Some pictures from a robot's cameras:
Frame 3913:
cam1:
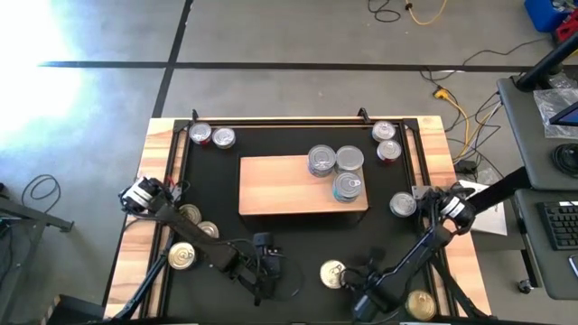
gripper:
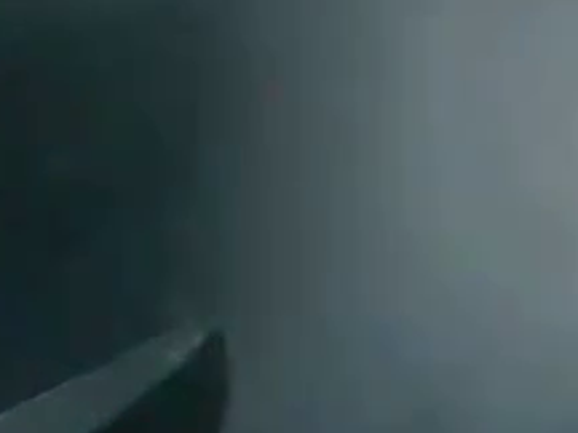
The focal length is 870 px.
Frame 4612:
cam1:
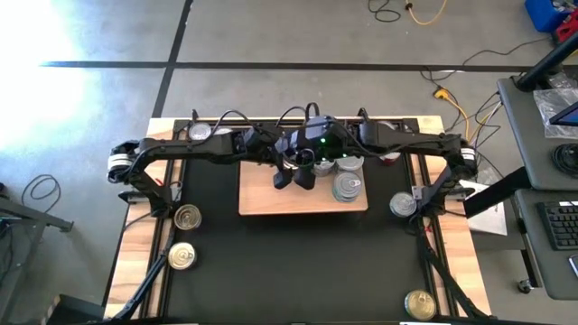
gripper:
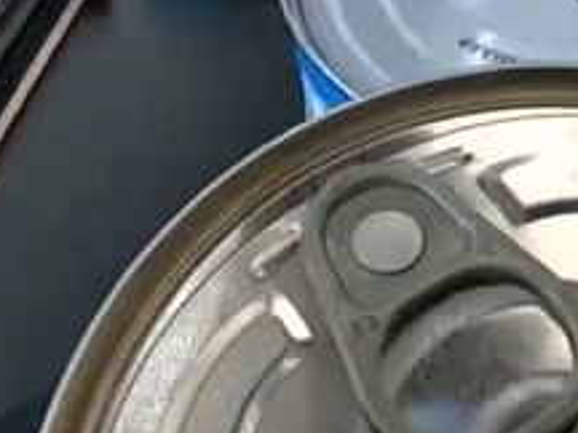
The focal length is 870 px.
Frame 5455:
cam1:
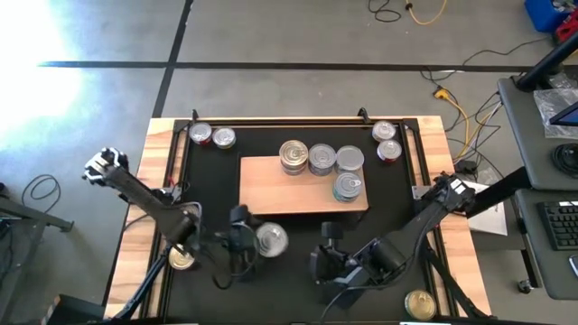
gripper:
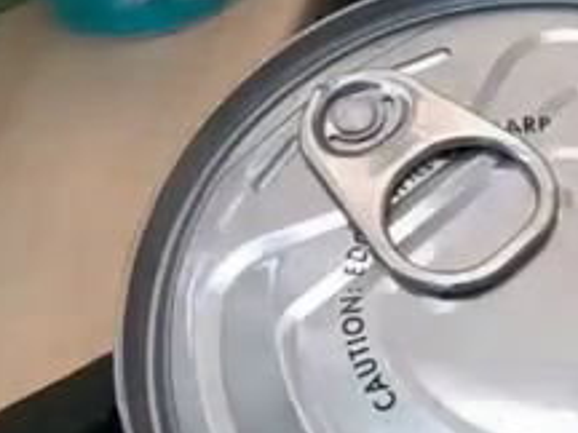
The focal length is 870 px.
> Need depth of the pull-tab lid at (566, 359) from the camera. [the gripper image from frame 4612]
Approx. 7.8cm.
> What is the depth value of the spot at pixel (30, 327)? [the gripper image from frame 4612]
Approx. 35.5cm.
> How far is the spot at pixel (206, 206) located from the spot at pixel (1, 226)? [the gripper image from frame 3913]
Approx. 4.7cm.
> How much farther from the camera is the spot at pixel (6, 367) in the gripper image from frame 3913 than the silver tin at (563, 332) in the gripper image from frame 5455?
10.4cm.
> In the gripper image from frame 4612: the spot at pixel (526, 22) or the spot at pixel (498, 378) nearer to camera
The spot at pixel (498, 378).
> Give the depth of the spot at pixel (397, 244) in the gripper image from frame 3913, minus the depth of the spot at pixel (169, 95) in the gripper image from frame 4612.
-24.9cm.
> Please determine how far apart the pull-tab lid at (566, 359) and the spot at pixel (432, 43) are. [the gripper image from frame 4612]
Approx. 6.1cm.
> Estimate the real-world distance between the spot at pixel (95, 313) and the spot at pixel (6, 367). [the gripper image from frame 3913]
Approx. 2.1cm.
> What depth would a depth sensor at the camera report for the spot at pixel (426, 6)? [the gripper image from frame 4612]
Approx. 12.9cm.
